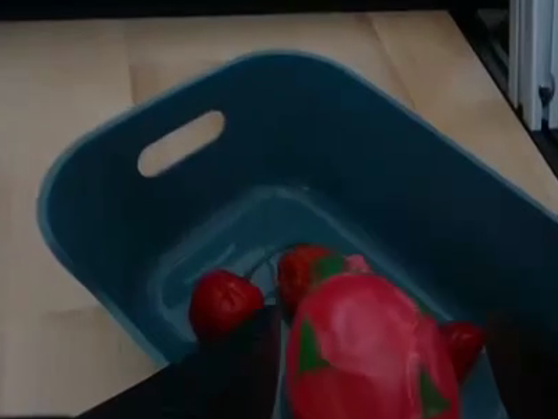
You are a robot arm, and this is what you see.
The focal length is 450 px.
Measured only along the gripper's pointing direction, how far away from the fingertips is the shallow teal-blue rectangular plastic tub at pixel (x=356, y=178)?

76 millimetres.

